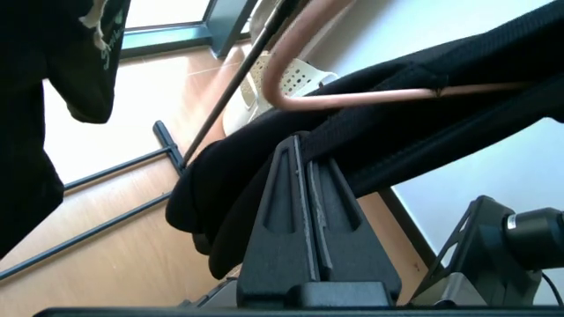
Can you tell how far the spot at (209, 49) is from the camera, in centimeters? About 142.1 centimeters.
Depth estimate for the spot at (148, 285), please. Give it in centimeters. About 88.7 centimeters.
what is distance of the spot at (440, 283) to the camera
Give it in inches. About 14.9 inches.
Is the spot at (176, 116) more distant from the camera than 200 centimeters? No.
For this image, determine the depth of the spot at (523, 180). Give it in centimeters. About 113.9 centimeters.
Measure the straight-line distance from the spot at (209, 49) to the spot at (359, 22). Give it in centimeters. About 72.8 centimeters.
